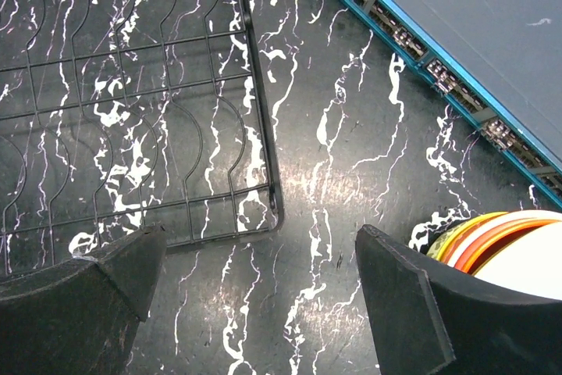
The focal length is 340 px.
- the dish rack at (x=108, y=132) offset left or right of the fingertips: left by 133 mm
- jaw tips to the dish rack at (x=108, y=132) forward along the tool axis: 142 mm
